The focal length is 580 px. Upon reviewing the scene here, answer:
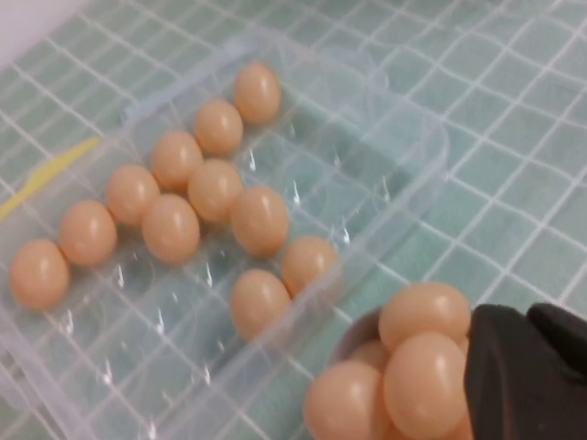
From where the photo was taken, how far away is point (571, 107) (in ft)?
1.55

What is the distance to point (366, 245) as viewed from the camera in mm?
384

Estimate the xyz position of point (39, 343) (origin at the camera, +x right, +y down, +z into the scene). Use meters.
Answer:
(-0.188, 0.092, 0.439)

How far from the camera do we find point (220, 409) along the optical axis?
36.3 cm

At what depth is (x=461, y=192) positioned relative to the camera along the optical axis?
0.45m

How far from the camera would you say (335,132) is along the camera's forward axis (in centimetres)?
50.7

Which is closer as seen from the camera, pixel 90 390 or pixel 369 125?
pixel 90 390

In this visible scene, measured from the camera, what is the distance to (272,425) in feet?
1.22

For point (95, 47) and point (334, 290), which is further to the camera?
point (95, 47)

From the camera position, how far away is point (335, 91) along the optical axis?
0.52m

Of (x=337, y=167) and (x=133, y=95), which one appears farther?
(x=133, y=95)

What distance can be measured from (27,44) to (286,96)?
0.34 meters

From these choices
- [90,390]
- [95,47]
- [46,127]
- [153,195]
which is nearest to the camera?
[90,390]

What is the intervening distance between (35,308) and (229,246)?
148mm

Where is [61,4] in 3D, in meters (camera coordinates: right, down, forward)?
(-0.272, -0.254, 0.697)

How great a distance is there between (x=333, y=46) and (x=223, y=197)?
0.23 meters

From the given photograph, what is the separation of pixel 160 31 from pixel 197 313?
1.237 ft

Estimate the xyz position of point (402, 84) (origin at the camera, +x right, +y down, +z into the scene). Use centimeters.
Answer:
(9.9, -12.3, 53.1)

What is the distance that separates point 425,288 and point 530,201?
0.496ft

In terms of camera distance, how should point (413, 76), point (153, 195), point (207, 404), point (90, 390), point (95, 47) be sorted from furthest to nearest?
point (95, 47) → point (413, 76) → point (153, 195) → point (90, 390) → point (207, 404)

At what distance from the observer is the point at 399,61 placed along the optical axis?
0.55m

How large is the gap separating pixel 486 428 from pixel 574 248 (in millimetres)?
334

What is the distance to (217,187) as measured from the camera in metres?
0.44
